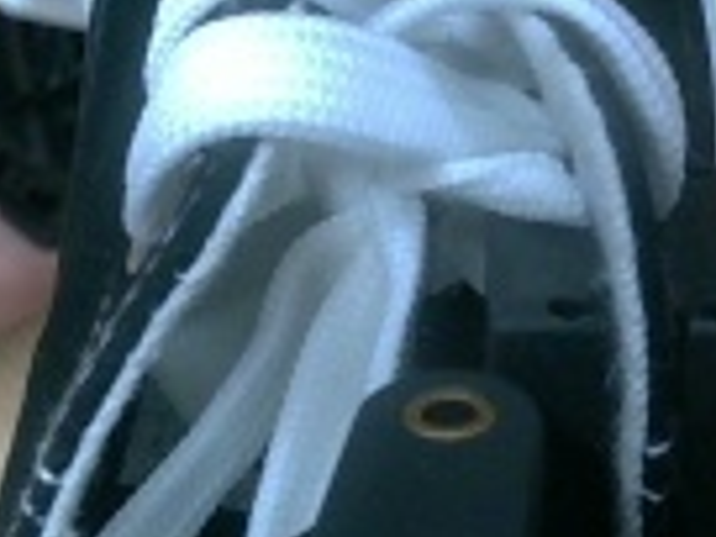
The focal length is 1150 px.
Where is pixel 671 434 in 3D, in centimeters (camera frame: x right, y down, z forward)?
(2.3, 1.2, 8.2)

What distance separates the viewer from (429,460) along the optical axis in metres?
0.070

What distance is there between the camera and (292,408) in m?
0.097

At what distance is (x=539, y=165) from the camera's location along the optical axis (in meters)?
0.095

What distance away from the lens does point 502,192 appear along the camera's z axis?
0.312 ft

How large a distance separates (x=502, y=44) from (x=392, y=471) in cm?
4.4

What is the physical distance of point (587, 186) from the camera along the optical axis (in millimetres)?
93

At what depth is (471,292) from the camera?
9.6cm

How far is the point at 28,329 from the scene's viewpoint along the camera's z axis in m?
0.382

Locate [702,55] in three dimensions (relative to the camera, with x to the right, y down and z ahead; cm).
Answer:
(4.0, -2.4, 12.6)

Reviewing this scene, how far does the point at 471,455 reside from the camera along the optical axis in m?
0.070

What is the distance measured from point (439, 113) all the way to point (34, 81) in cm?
22.1

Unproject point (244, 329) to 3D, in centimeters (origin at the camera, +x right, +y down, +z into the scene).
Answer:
(-1.0, 0.5, 10.3)

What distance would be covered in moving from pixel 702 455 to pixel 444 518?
25 mm

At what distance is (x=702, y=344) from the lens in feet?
0.261
